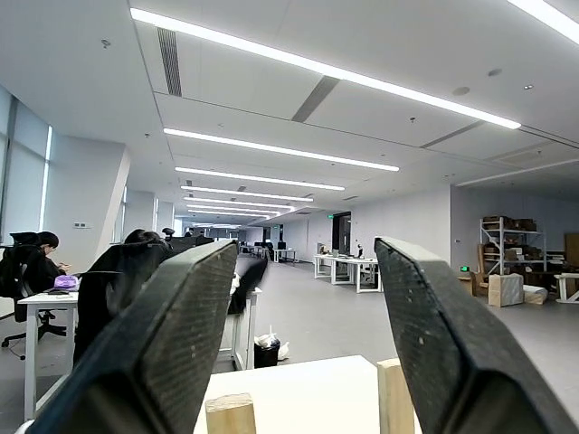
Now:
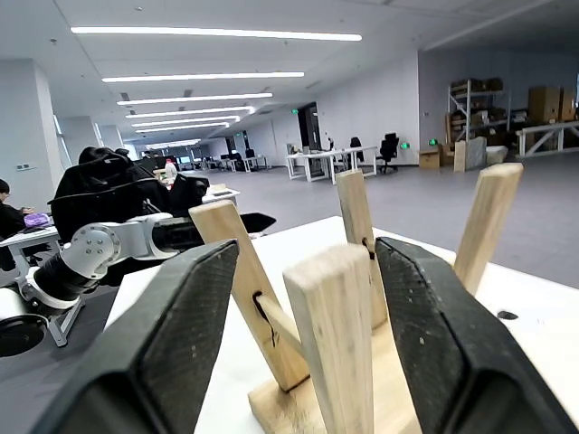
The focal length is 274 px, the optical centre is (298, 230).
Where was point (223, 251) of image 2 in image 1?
on the gripper
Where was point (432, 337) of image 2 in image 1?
on the gripper
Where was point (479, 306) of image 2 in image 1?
on the gripper
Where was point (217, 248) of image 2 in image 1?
on the gripper
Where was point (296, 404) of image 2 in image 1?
out of view
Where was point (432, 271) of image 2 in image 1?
on the gripper
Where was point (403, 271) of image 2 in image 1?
on the gripper
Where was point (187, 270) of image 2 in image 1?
on the gripper
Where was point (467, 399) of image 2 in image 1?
on the gripper
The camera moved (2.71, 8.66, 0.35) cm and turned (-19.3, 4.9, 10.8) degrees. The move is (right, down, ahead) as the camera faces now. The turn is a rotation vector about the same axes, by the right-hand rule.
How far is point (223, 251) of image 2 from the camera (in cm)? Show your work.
In image 1: it moves with the camera, so can't triangulate
Depth ≈ 8.9 cm
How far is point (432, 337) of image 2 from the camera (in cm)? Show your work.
In image 1: it moves with the camera, so can't triangulate
Depth ≈ 6.1 cm
